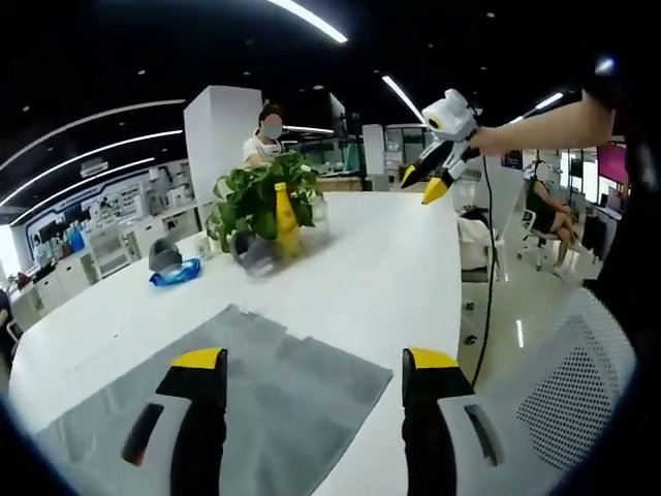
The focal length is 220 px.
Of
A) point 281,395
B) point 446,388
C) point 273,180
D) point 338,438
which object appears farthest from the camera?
point 273,180

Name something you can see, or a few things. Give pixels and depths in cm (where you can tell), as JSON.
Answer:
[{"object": "grey towel", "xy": [277, 398], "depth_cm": 22.3}, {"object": "white table", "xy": [373, 270], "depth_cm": 50.2}, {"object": "mesh chair", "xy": [578, 382]}]

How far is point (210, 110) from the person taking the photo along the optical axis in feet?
8.003

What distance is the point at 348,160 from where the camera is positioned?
5.843 ft

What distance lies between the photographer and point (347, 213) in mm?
1029

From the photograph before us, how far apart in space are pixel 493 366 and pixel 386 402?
1.238 meters

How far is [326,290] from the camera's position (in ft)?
1.462

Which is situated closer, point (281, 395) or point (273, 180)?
point (281, 395)

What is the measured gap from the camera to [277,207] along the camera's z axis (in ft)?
1.863

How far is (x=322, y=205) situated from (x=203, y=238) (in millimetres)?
415

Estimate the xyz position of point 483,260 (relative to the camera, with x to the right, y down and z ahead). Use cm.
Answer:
(75.0, 4.4, 81.4)

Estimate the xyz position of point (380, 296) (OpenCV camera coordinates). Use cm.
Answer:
(11.2, 8.6, 40.6)

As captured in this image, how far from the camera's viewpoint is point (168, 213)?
2436mm

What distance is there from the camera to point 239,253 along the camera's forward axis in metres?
0.607

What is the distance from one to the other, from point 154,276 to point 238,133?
316.4 centimetres

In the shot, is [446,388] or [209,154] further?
[209,154]

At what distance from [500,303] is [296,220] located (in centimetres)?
174.1

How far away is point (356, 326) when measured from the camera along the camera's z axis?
0.338 meters
